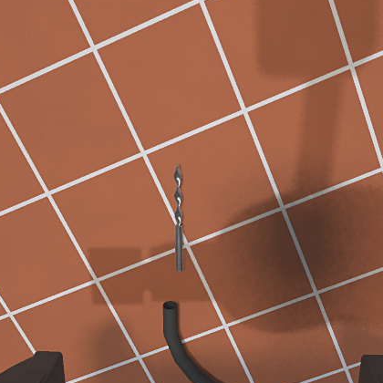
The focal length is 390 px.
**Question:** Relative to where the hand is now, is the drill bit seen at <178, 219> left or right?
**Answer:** left

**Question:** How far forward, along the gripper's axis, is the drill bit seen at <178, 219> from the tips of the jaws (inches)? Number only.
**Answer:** 2.0

